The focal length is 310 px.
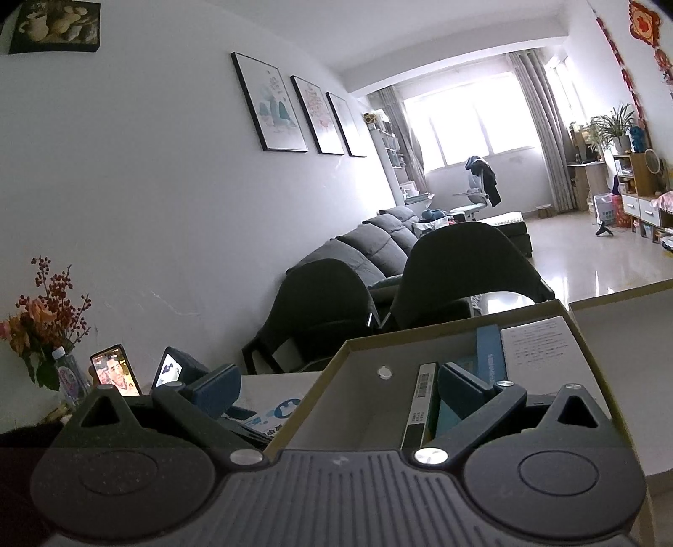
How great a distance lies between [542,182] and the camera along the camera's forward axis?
3.63m

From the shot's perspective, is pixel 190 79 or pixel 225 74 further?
pixel 225 74

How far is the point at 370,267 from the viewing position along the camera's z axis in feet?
5.99

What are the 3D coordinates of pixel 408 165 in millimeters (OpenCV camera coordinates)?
(957, -1793, 4170)

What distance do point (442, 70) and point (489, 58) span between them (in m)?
0.74

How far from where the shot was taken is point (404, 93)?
3.84 metres

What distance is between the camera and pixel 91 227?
682 mm

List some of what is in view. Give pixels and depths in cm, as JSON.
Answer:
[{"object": "blue packet", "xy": [490, 349], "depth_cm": 24.5}, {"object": "printed paper sheet", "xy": [539, 345], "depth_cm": 21.1}, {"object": "phone", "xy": [116, 370], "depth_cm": 41.4}, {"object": "box", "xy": [332, 379], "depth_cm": 31.9}, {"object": "narrow barcoded carton", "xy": [421, 404], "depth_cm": 24.9}]

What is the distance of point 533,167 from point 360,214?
2965 mm

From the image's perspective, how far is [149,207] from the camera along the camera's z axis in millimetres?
881

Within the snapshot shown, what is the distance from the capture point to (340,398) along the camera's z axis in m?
0.32

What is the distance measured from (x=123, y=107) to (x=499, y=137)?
14.519 feet

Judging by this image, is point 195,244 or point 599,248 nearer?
point 195,244

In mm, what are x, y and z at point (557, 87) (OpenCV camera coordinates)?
(3020, -2841, 2894)

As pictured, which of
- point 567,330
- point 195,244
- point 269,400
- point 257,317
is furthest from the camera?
point 257,317

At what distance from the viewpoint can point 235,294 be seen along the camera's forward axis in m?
1.19

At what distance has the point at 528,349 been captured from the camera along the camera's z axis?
214 millimetres

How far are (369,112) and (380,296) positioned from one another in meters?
3.29
